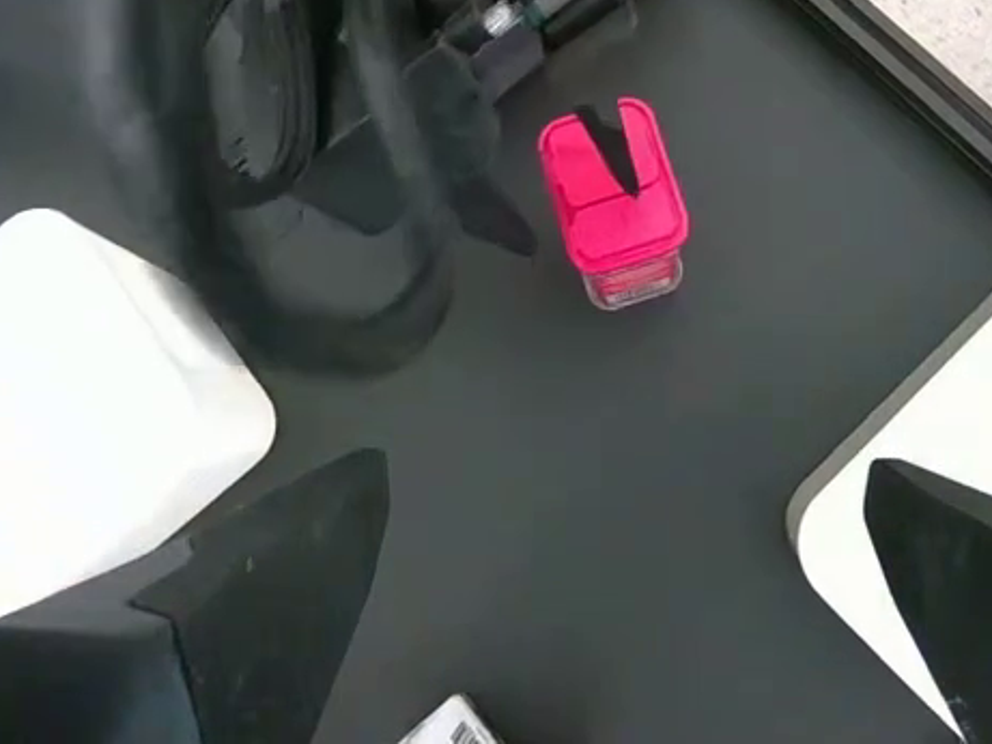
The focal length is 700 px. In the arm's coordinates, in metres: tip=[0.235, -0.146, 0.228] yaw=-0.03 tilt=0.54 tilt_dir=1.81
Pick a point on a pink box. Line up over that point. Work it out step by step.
Pink box: pixel (625, 231)
Where the gripper would land: (668, 473)
Offset right in the picture ~ -0.014 m
Offset up in the picture ~ 0.096 m
Picture right, in the arm's axes = (cos(yaw), sin(yaw)) = (cos(-0.03), sin(-0.03)) = (1.000, -0.030)
Picture up, in the arm's axes = (-sin(yaw), cos(yaw)) = (0.030, 1.000)
Move = offset right * picture right + offset up * picture up = -0.014 * (1.000, -0.030) + 0.096 * (0.030, 1.000) = (-0.011, 0.096) m
Goal = tip + move = (0.235, -0.146) + (-0.011, 0.096) = (0.224, -0.050) m
Distance to move = sqrt((-0.011)**2 + 0.096**2) = 0.097 m
Lined up before the move (within 0.02 m)? 0.097 >= 0.02, so no
